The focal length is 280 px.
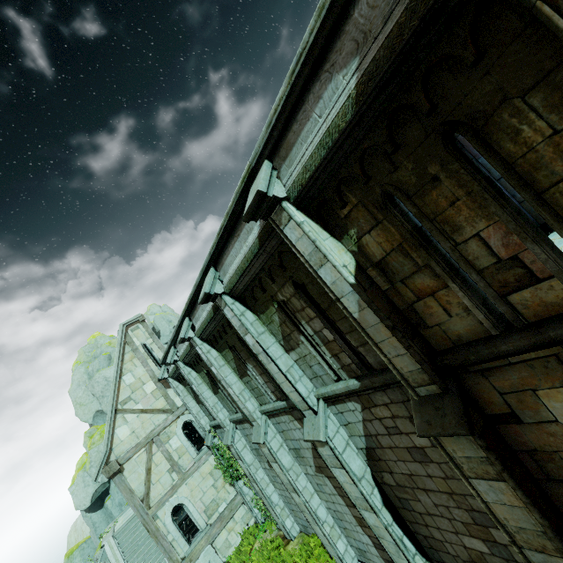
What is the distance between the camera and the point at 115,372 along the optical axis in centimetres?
1544

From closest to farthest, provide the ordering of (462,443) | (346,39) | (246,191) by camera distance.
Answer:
(346,39) < (462,443) < (246,191)

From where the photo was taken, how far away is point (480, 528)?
17.1 ft

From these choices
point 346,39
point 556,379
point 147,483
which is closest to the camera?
point 346,39

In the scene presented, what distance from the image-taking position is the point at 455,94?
2.98 m

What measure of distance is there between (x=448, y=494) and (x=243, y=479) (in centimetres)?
1277

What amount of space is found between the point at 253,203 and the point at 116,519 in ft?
91.3

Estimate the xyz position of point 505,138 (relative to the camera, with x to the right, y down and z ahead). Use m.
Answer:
(2.30, -1.47, 2.89)

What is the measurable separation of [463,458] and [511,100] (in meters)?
4.70

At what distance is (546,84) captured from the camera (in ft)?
8.38

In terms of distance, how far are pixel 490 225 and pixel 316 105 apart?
8.88ft

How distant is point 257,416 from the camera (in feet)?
32.5

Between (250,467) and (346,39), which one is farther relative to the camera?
(250,467)

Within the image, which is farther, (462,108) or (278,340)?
(278,340)

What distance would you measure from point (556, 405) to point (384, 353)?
84.1 inches

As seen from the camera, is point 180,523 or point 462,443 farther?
point 180,523

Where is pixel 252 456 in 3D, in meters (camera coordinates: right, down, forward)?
(-1.30, 7.81, 12.58)

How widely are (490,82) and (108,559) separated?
28085mm

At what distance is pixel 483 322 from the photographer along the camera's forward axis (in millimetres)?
3824

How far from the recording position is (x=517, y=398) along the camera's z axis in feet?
12.9

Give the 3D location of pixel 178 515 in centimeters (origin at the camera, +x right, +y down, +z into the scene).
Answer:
(-701, 1593, 1919)

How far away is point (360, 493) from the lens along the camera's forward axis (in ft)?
21.7

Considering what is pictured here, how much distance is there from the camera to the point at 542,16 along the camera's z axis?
2.37m
